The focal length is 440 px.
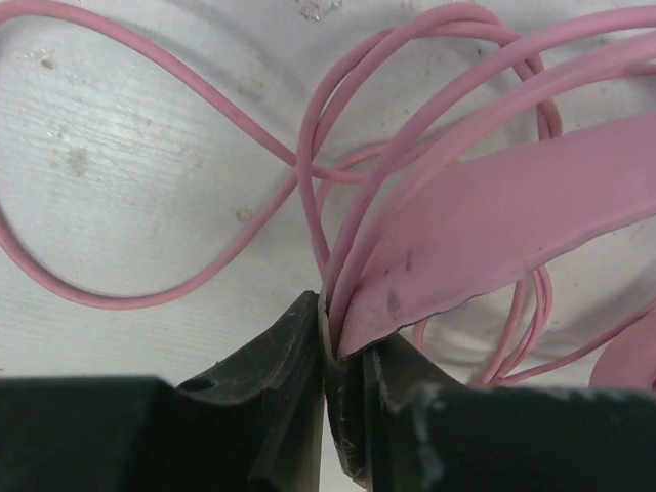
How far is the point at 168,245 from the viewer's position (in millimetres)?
175

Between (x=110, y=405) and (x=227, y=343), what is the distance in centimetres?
17.2

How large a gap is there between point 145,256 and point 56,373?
0.236ft

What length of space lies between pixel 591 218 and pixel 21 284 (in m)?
0.194

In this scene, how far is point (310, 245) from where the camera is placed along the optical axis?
0.183m

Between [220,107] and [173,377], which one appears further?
[173,377]

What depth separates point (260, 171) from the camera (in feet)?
0.544

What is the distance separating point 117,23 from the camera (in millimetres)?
139

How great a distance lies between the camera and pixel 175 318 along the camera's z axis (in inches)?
7.53

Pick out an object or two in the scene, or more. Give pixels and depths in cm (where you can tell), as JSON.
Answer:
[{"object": "pink cable", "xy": [129, 292]}, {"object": "headband", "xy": [539, 205], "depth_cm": 9.8}]

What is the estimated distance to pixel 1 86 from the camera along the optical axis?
0.143 meters

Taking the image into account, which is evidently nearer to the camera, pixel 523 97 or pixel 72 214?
pixel 523 97

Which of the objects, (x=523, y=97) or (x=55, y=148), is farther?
(x=55, y=148)

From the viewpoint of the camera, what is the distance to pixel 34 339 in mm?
187

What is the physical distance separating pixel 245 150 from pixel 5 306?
4.47 inches

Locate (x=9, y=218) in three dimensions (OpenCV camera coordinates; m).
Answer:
(-0.112, -0.010, 0.163)

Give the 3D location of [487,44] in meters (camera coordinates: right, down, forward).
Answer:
(0.057, -0.071, 0.154)

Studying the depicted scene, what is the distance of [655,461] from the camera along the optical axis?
0.029m
